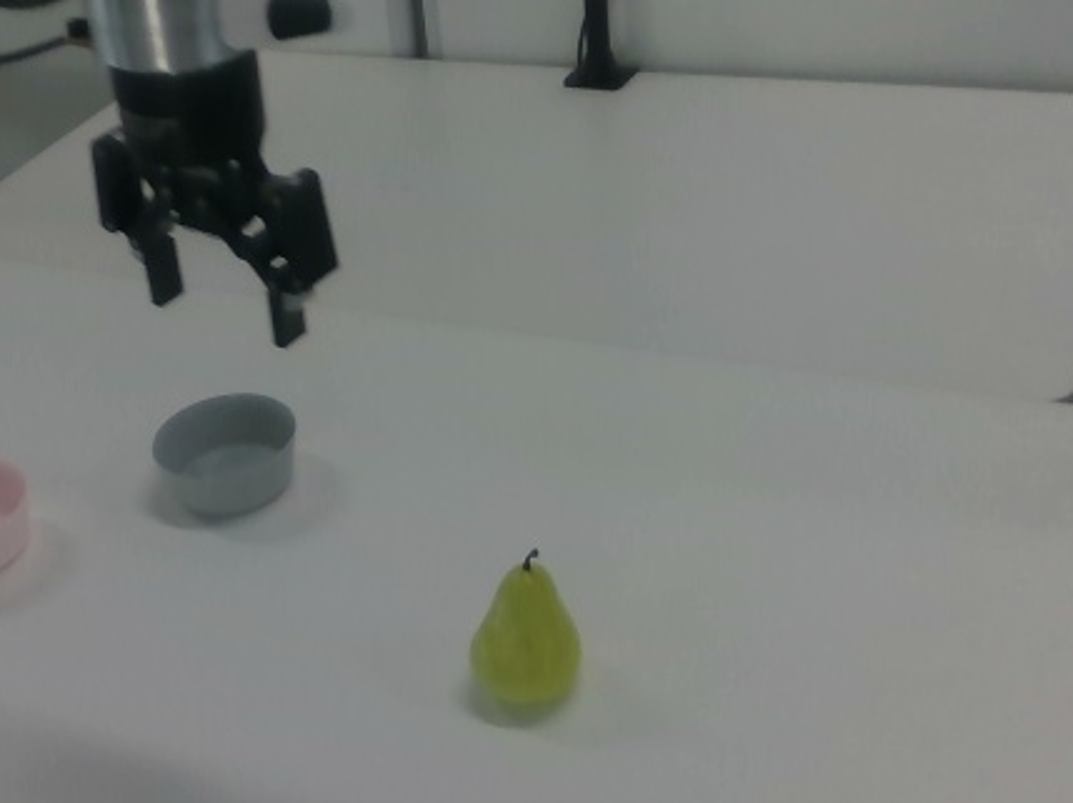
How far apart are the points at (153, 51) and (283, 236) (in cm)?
11.5
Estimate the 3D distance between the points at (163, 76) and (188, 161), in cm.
4.3
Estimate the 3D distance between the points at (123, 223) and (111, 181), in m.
0.031
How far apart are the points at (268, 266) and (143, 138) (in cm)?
9.3
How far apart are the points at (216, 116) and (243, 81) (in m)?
0.023
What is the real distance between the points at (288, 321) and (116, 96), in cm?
14.9
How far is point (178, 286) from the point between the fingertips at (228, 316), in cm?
4.4
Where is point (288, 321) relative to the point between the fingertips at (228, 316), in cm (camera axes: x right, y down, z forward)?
3.7, 0.5, -4.1
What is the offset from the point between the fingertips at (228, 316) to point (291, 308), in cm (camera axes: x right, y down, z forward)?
3.8, -0.2, -4.8
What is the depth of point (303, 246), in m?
0.777
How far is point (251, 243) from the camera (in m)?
0.793
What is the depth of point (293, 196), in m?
0.763
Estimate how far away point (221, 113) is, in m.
0.751
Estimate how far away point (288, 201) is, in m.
0.761
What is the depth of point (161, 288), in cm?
87.1
